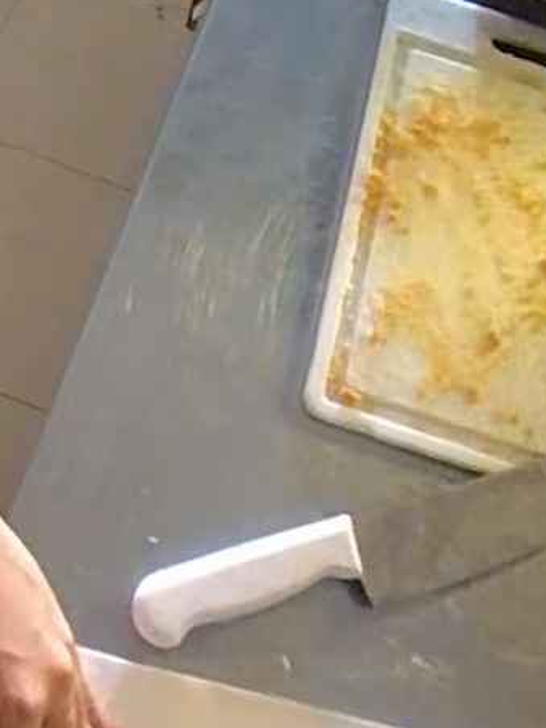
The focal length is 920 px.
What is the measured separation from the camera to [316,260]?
0.617 m

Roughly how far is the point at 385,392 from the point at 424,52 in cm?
25.9

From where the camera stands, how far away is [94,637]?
512 millimetres

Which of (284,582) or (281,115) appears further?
(281,115)

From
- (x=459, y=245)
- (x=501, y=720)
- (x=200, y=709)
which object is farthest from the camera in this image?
(x=459, y=245)

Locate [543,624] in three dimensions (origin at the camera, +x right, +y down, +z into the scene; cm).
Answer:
(14.8, 14.0, 58.7)

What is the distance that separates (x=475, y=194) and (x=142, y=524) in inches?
12.39

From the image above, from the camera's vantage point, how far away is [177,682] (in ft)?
1.698

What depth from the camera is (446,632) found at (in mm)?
571

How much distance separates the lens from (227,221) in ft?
2.007

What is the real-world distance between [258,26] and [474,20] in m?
0.161

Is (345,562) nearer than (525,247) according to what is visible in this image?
Yes

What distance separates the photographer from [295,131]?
631 millimetres

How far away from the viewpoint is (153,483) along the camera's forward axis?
0.550 m

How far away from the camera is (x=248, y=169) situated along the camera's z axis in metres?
0.623

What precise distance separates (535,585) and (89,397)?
27.7cm

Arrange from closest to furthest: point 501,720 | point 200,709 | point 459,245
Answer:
point 200,709 → point 501,720 → point 459,245

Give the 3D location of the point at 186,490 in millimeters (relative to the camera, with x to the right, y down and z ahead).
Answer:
(-52, 70, 552)

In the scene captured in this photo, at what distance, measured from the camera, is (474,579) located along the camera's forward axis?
0.580 metres

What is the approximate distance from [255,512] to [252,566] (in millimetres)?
32

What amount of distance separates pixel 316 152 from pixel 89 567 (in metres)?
0.307

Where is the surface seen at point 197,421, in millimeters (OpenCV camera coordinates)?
(-47, 32, 567)

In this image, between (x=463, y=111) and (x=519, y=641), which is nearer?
(x=519, y=641)
